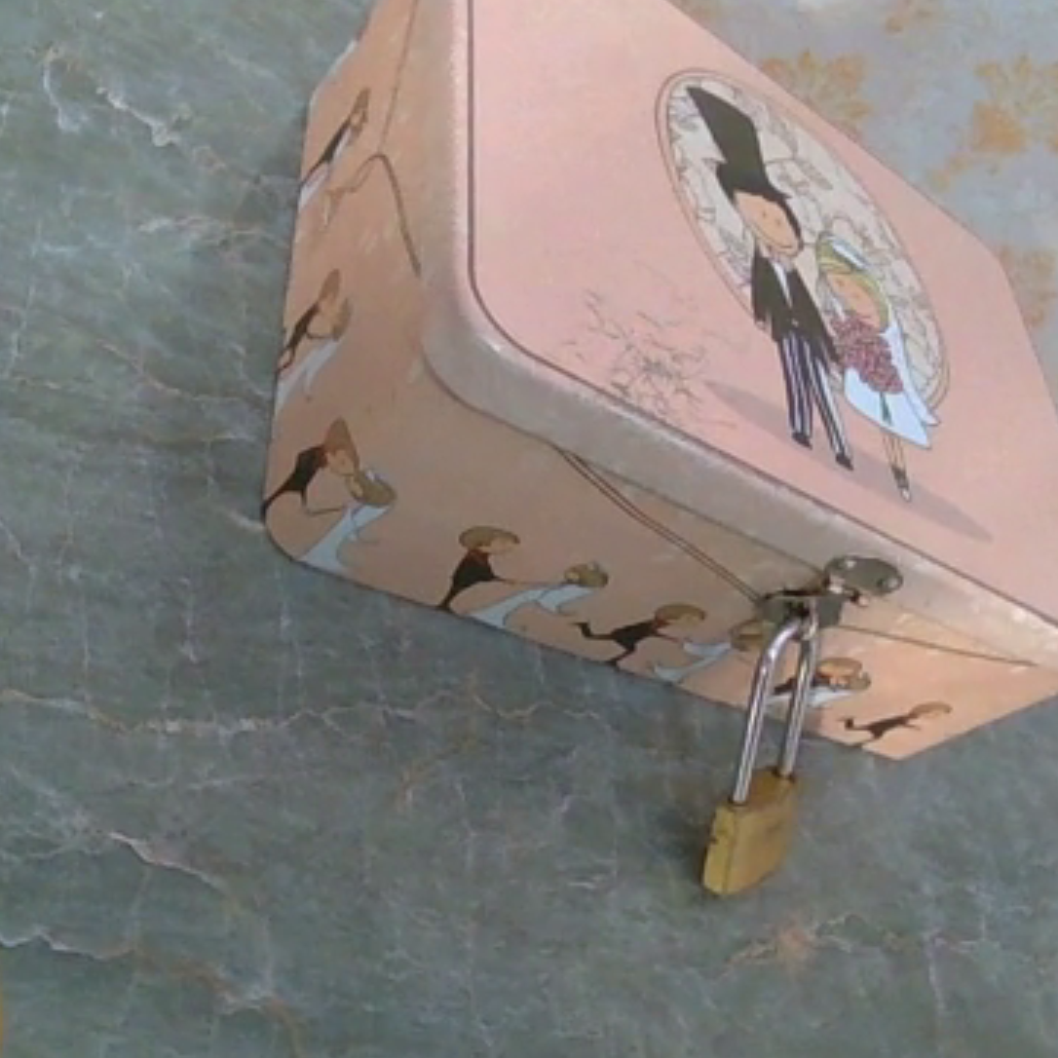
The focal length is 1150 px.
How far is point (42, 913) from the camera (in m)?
0.20
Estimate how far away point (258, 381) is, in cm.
28.5
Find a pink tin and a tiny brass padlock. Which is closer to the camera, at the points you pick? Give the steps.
Pink tin: at (641, 355), depth ≈ 23.7 cm
Tiny brass padlock: at (749, 837), depth ≈ 29.0 cm
Compare the depths: 23.7 < 29.0
Closer to the camera: pink tin
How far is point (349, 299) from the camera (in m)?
0.26
